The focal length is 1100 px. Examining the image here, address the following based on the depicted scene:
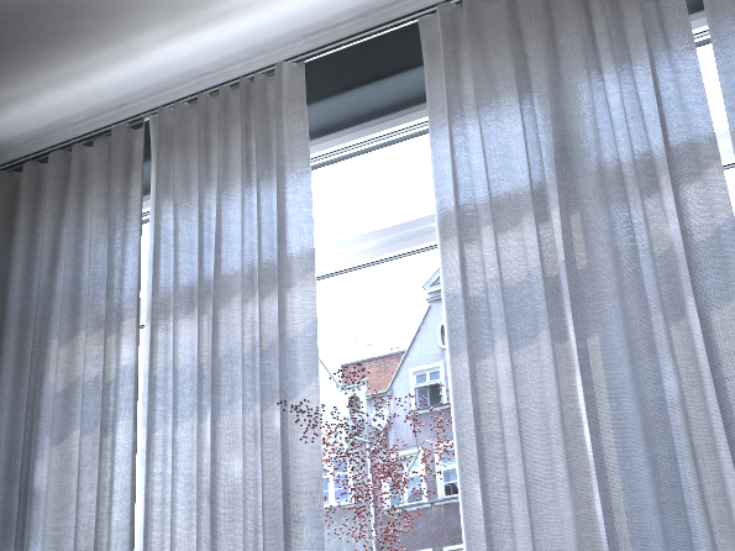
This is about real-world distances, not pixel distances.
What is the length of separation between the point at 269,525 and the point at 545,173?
1.28 meters

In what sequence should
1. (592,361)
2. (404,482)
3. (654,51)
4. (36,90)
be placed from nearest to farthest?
(592,361), (654,51), (404,482), (36,90)

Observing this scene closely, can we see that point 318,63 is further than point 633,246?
Yes

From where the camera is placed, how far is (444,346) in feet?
11.7

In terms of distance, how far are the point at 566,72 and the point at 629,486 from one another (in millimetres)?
1224

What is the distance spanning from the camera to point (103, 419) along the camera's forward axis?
3653 mm

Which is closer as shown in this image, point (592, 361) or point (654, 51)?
point (592, 361)

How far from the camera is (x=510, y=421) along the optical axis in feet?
9.71

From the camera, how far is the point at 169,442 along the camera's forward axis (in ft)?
11.5

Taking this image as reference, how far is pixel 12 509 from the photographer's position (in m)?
3.79

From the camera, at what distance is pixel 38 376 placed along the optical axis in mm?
3902

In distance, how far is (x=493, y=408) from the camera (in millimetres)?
2945

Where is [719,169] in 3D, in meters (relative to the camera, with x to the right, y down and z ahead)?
(0.94, -0.28, 2.88)

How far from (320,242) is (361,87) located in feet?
1.90

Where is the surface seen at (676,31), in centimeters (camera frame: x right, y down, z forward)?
(88, -69, 306)

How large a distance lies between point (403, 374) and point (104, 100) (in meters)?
1.69

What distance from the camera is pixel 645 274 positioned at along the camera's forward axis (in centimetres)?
287

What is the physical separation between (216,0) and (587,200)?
5.04ft

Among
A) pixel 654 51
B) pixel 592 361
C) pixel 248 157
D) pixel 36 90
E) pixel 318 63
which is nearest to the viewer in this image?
pixel 592 361

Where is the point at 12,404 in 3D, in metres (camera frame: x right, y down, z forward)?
(-1.24, 0.45, 3.91)

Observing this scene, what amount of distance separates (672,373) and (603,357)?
0.60 feet

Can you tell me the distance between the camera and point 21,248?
13.6 ft
